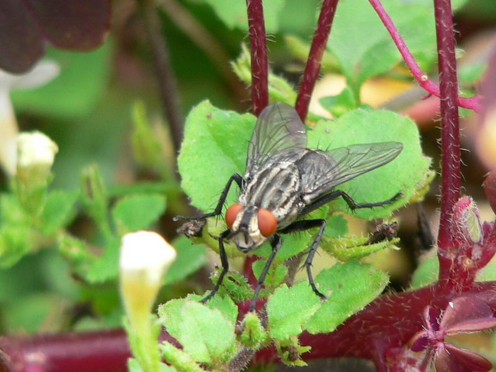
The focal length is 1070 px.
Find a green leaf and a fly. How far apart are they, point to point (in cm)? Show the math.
Green leaf: pixel (384, 175), depth: about 7.7 cm
Fly: pixel (289, 188), depth: about 7.9 cm
Gap in the image plane: about 0.7 cm
Depth gap = 7.9 - 7.7 = 0.2 cm
Total distance = sqrt(gap in the image plane^2 + depth gap^2) = sqrt(0.7^2 + 0.2^2) = 0.7 cm
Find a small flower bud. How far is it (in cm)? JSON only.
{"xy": [142, 271], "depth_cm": 6.3}
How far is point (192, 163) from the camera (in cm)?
7.8
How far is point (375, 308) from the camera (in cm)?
7.9
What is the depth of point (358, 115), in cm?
7.8
